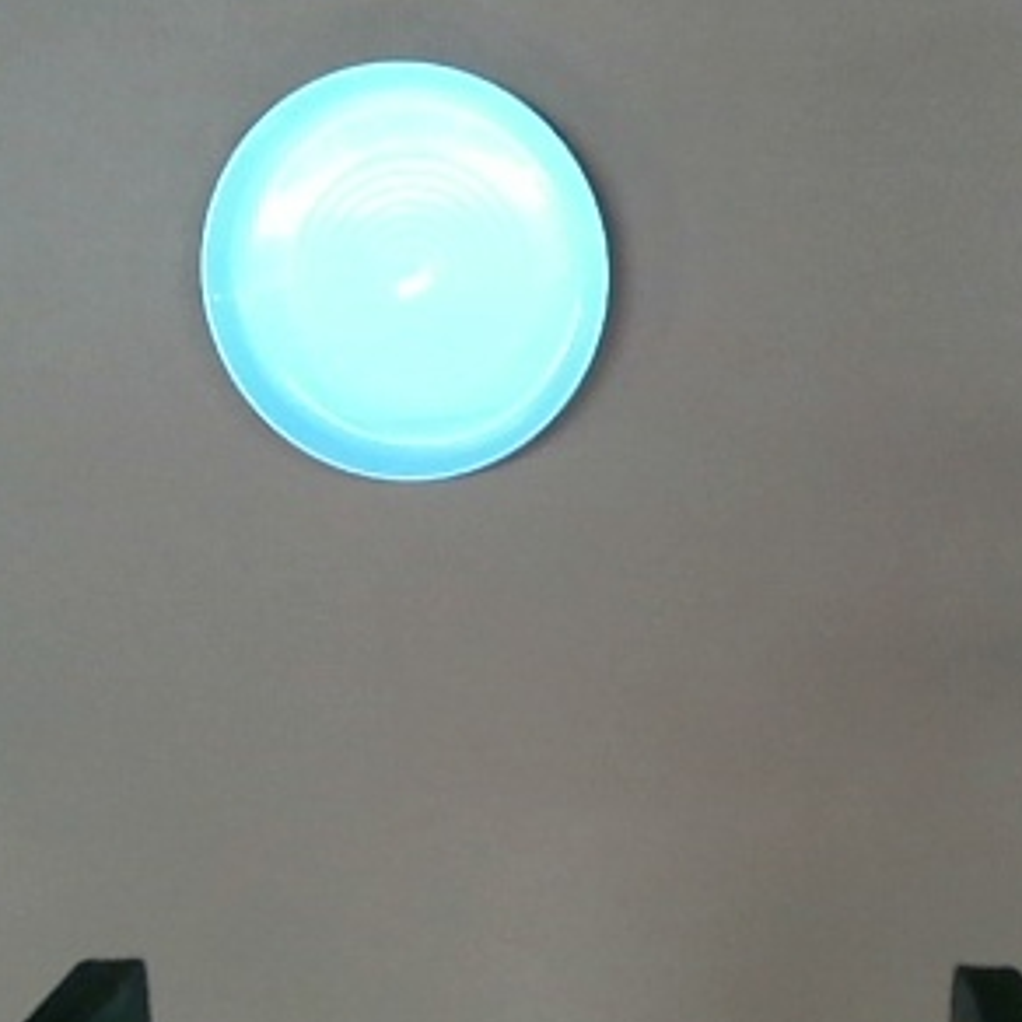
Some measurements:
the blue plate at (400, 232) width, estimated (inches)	7.2
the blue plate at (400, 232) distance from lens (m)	0.612
